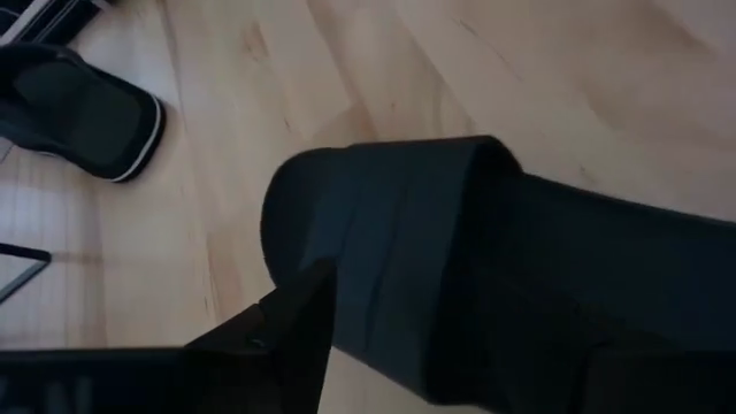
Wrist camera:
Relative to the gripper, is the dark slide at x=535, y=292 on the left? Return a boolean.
false
